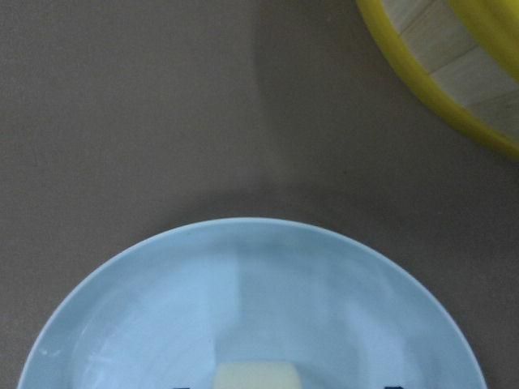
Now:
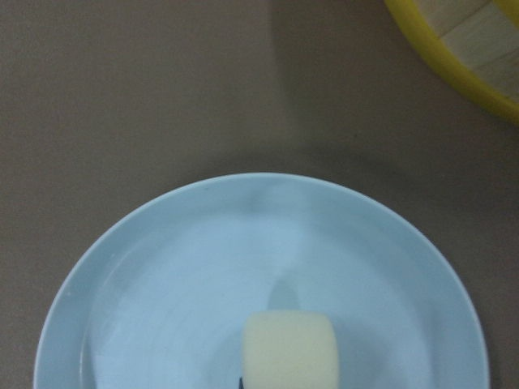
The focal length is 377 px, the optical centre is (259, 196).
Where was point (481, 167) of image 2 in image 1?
[478, 204]
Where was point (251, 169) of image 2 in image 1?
[238, 209]
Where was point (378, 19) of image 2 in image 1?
[367, 53]
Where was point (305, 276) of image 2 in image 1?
[295, 321]
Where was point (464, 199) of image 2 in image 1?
[461, 238]
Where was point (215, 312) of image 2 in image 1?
[201, 359]
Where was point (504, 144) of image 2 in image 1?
[503, 180]
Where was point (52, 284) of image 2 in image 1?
[32, 330]
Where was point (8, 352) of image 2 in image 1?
out of view
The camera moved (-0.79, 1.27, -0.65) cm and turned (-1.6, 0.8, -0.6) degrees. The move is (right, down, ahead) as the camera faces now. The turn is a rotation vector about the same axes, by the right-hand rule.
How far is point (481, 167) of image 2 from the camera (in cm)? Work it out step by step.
Match in image 1: (478, 204)
Lens distortion: small
Without the rotation = (478, 204) rotated by (1.6, -0.8, 0.6) degrees = (471, 196)
Parallax in y = 196 - 167 = 29 px
Pixels from centre = 196 - 196 = 0 px
Depth = (focal length * move down - pixels from centre * move ahead) / parallax = (377 * 1.27 - 0 * (-0.65)) / 29 = (478.79 - 0) / 29 = 478.79 / 29 = 16.5 cm
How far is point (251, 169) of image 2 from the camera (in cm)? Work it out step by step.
Match in image 1: (238, 209)
Lens distortion: small
Without the rotation = (238, 209) rotated by (1.6, -0.8, 0.6) degrees = (233, 198)
Parallax in y = 198 - 169 = 29 px
Pixels from centre = 198 - 196 = 2 px
Depth = (focal length * move down - pixels from centre * move ahead) / parallax = (377 * 1.27 - 2 * (-0.65)) / 29 = (478.79 - (-1.3)) / 29 = 480.09 / 29 = 16.6 cm
